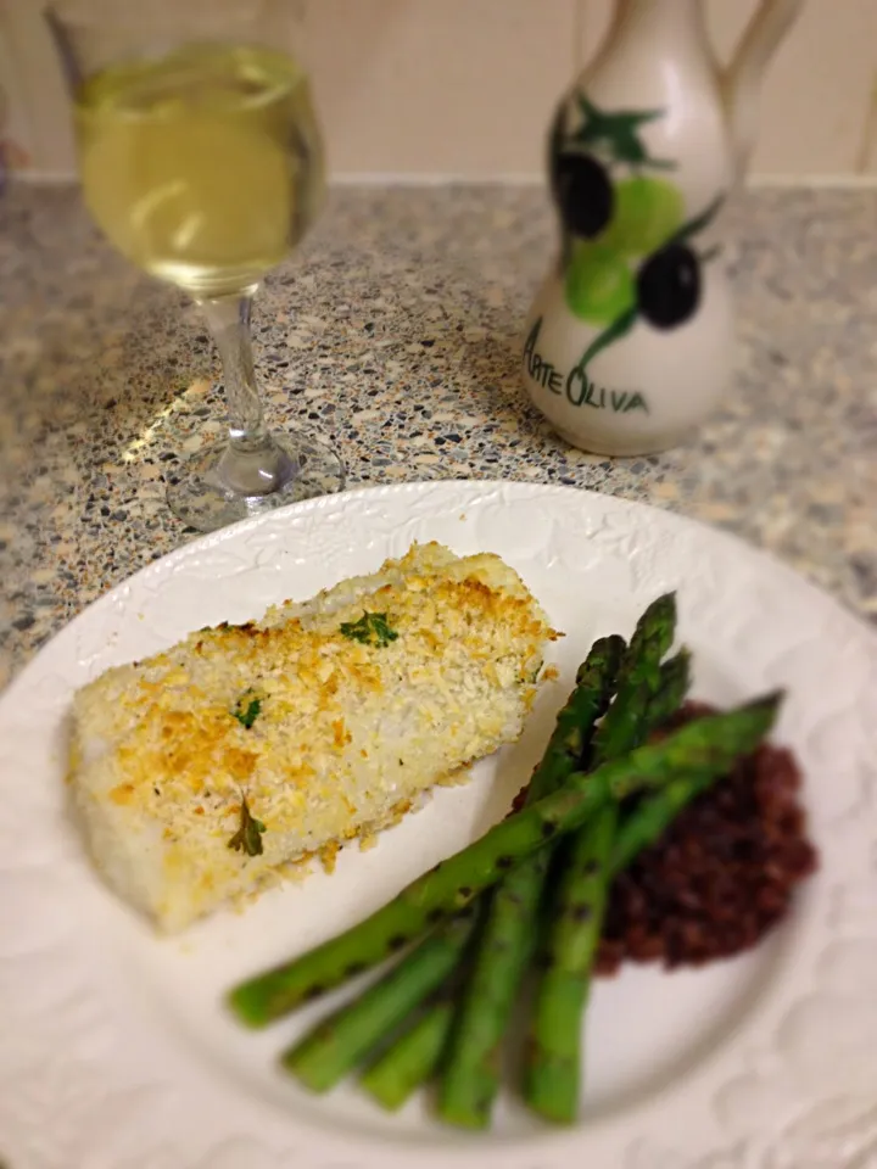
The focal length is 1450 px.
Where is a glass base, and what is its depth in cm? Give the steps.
Location: (234, 505)
Edge pixels: (168, 504), (341, 462)
Apparent span = sqrt((341 - 168)**2 + (504 - 462)**2) = 178 px
Actual span ~ 6.2 cm
Depth = focal length * actual span / apparent span = 1450 * 6.2 / 178 = 50.5 cm
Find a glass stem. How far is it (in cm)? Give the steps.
Location: (243, 404)
Edge pixels: (225, 297), (260, 494)
Apparent span = sqrt((260 - 225)**2 + (494 - 297)**2) = 200 px
Actual span ~ 7.0 cm
Depth = focal length * actual span / apparent span = 1450 * 7.0 / 200 = 50.8 cm
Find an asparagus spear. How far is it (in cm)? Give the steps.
Location: (498, 857)
Edge pixels: (235, 1008), (781, 697)
Apparent span = sqrt((781 - 235)**2 + (1008 - 697)**2) = 628 px
Actual span ~ 15.7 cm
Depth = focal length * actual span / apparent span = 1450 * 15.7 / 628 = 36.2 cm
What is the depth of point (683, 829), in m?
0.339
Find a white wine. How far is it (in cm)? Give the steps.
Location: (202, 163)
Edge pixels: (110, 68), (288, 251)
Apparent span = sqrt((288 - 110)**2 + (251 - 68)**2) = 255 px
Actual span ~ 6.9 cm
Depth = focal length * actual span / apparent span = 1450 * 6.9 / 255 = 39.2 cm
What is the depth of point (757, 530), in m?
0.408
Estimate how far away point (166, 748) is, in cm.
38.3
